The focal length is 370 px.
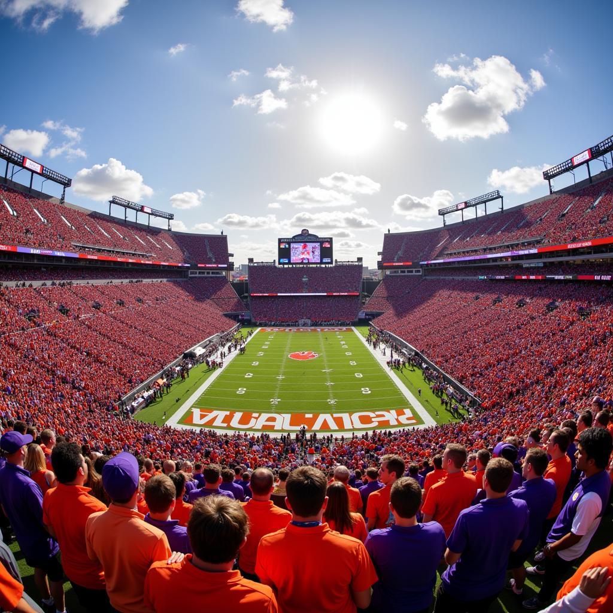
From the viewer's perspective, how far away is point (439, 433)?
1680 centimetres

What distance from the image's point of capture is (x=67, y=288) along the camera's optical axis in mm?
34906

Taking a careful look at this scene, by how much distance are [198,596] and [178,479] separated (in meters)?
3.21

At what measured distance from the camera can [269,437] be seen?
1958 cm

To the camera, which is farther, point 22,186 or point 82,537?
point 22,186

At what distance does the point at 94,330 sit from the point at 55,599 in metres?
29.5

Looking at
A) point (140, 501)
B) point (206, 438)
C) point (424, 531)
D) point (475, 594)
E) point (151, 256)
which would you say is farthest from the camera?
point (151, 256)

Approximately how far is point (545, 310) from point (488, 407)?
46.9 ft

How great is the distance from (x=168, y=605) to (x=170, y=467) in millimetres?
5310

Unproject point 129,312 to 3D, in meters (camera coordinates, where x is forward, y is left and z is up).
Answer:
(38.69, 18.44, -0.66)

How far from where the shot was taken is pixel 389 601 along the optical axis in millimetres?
2949

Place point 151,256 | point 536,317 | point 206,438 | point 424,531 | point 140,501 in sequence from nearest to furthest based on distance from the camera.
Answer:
1. point 424,531
2. point 140,501
3. point 206,438
4. point 536,317
5. point 151,256

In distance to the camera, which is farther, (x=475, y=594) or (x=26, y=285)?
(x=26, y=285)

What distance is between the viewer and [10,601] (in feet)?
6.84

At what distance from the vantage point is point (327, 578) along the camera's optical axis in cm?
238

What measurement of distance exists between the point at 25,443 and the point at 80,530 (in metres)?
1.89

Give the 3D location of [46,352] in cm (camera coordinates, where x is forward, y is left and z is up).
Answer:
(2245, 1574, -281)

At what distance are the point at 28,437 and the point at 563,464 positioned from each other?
7.23m

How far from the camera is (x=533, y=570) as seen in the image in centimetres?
529

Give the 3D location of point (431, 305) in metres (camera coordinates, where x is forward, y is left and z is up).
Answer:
(50.34, -16.93, 0.12)

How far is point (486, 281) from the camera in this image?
45.9 m

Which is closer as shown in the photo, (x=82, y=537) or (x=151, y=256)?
(x=82, y=537)

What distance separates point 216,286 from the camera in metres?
67.2
